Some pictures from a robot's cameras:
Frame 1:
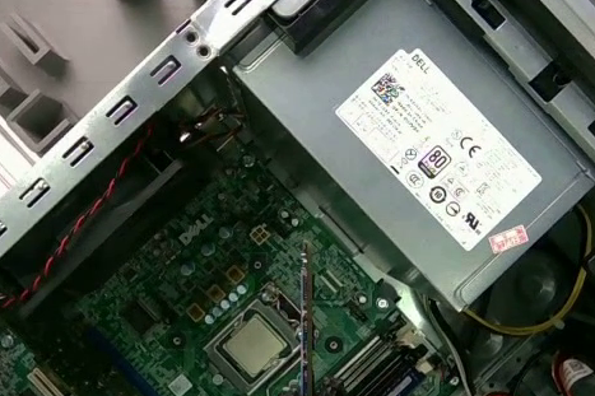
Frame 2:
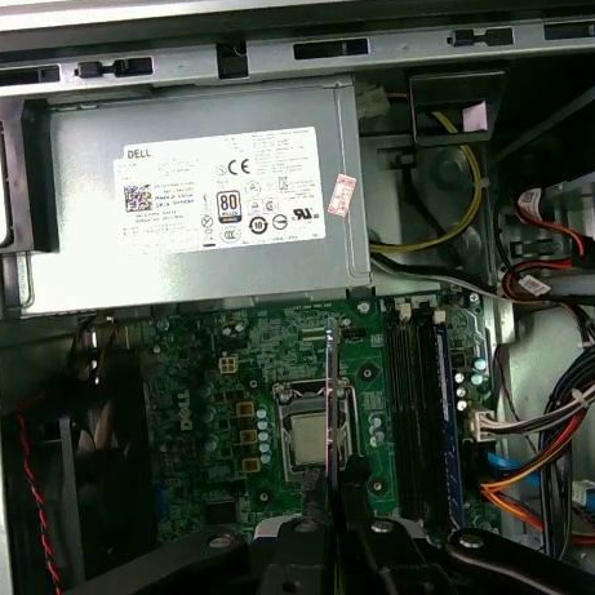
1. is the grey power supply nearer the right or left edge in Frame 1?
Right.
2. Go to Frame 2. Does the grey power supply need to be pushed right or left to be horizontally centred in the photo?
Right.
